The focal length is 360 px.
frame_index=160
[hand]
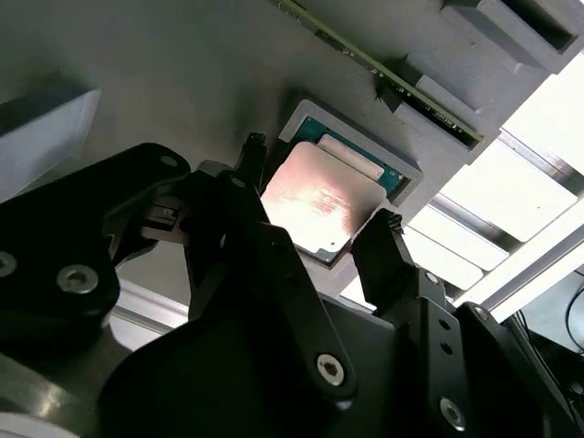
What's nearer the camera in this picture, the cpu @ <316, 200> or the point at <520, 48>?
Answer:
the point at <520, 48>
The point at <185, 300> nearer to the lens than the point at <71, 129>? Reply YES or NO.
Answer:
NO
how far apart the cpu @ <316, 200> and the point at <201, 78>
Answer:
6.4 centimeters
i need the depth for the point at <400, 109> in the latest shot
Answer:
11.7 centimeters
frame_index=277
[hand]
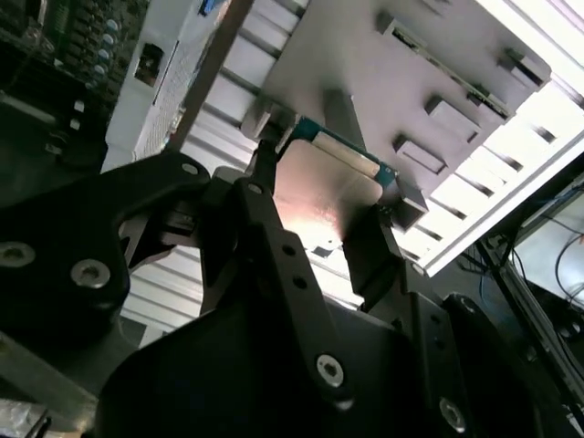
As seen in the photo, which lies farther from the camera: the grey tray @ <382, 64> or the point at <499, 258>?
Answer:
the point at <499, 258>
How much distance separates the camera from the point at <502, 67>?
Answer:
31.7 centimeters
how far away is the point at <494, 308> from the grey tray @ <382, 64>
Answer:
179.0 centimeters
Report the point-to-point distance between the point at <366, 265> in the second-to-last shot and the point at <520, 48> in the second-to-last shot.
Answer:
8.6 centimeters
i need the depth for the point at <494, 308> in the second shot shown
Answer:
175.1 centimeters
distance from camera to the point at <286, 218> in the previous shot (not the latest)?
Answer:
15.2 centimeters
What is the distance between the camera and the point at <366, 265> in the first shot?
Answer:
13.8 centimeters
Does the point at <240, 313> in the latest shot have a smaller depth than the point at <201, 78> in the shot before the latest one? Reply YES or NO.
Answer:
YES
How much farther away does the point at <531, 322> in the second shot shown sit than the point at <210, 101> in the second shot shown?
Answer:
74.1 centimeters
